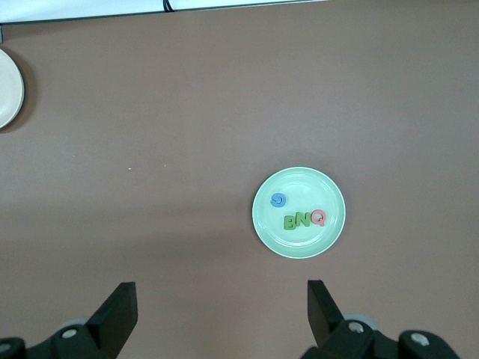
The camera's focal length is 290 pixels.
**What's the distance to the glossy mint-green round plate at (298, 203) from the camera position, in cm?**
approximately 63 centimetres

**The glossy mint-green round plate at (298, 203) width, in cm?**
approximately 20 centimetres

